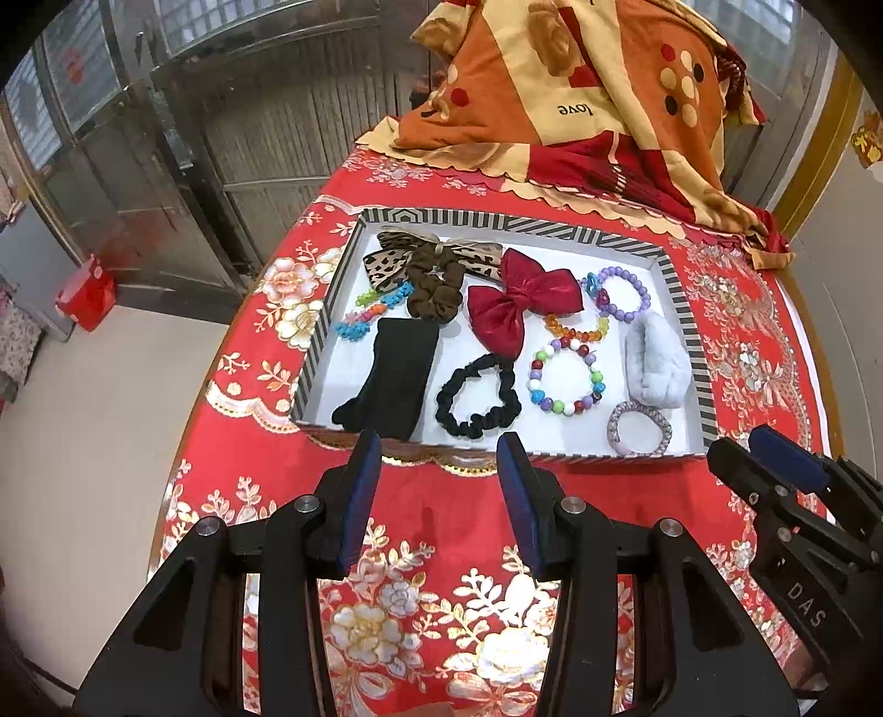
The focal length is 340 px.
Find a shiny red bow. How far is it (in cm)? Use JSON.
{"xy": [538, 289], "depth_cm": 28.4}
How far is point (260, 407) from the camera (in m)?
0.253
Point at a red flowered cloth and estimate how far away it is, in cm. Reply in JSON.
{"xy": [440, 613], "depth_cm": 18.4}
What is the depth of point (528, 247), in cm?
33.4
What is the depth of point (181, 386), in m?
1.148
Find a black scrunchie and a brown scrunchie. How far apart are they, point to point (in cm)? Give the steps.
Black scrunchie: at (501, 417), depth: about 23.9 cm
Brown scrunchie: at (436, 299), depth: about 26.6 cm
Gap in the image plane: about 10.0 cm
Depth gap = 26.6 - 23.9 = 2.7 cm
Straight-line distance = sqrt(gap in the image plane^2 + depth gap^2) = sqrt(10.0^2 + 2.7^2) = 10.4 cm
